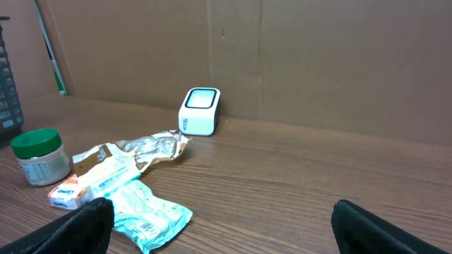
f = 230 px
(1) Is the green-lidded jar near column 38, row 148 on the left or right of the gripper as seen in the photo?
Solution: left
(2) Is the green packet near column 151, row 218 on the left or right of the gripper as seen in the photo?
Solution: left
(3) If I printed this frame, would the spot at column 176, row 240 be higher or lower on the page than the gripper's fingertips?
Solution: lower
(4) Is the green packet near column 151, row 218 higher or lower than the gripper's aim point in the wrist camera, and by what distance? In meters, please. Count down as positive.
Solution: +0.161
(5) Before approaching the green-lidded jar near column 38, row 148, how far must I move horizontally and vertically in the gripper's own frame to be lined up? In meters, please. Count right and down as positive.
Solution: -0.307, +0.118
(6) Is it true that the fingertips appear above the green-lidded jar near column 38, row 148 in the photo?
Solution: no
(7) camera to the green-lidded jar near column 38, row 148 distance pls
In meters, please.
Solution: 0.373
